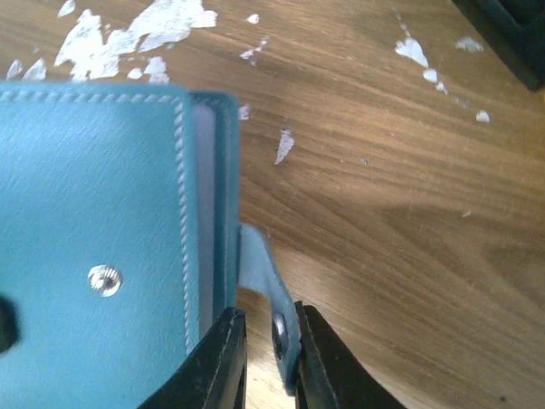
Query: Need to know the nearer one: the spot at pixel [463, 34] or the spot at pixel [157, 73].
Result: the spot at pixel [463, 34]
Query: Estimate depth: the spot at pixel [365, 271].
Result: 0.13 m
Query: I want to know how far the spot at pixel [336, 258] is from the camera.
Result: 0.13 m
